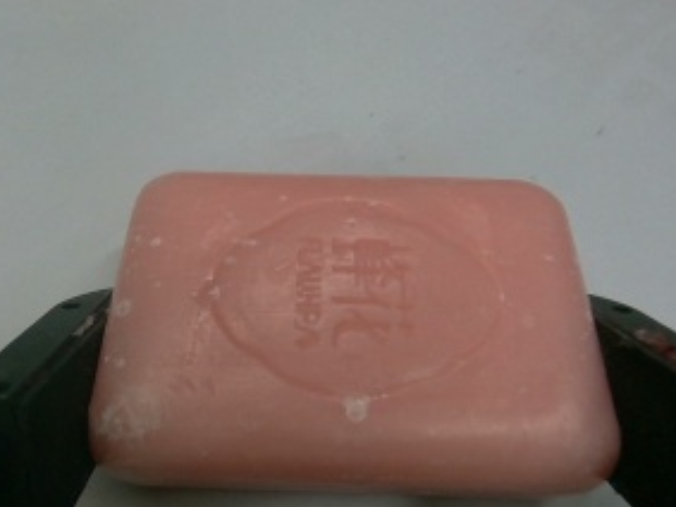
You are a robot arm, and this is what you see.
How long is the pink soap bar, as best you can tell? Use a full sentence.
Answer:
Lengthwise, the pink soap bar comes in at around 2.8 in.
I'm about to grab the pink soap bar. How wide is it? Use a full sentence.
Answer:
The real width of the pink soap bar is roughly 1.9 in.
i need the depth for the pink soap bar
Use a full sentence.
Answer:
The distance between the camera and the pink soap bar comes out to 2.8 in.
